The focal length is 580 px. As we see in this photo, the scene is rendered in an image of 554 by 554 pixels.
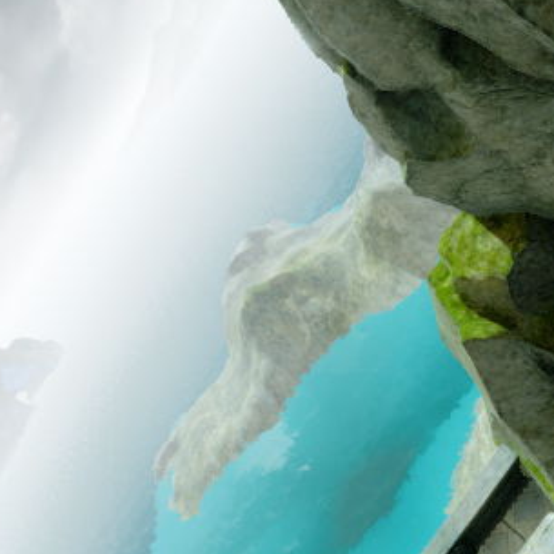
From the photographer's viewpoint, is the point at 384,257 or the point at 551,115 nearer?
the point at 551,115

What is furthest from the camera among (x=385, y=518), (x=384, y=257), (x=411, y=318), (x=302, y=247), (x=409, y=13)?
(x=302, y=247)

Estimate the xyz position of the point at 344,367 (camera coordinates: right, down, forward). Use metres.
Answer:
(5.62, 7.86, 50.04)

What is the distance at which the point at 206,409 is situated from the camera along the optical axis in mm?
62671

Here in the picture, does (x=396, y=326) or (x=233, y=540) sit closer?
(x=396, y=326)

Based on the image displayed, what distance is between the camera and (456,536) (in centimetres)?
1612

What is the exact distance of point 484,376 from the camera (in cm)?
1277

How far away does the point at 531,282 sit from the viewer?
40.5ft

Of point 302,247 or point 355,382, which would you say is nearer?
point 355,382

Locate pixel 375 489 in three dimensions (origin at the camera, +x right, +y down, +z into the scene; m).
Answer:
(7.41, 16.37, 44.71)

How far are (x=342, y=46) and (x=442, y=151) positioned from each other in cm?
270

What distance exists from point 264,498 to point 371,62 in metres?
47.3

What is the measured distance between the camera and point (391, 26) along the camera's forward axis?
27.6 ft

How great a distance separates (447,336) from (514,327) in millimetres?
2164

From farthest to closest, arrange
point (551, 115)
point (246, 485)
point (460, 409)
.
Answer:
point (246, 485)
point (460, 409)
point (551, 115)

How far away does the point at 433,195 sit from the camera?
472 inches

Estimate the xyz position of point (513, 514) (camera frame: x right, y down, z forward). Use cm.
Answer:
(638, 652, 1617)

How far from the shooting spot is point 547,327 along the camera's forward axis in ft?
40.0

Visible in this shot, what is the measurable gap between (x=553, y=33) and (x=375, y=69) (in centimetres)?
301

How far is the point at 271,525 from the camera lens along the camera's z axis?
1851 inches

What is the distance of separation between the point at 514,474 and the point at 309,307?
36.4 meters

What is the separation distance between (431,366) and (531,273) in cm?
3191

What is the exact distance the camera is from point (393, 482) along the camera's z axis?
43678mm
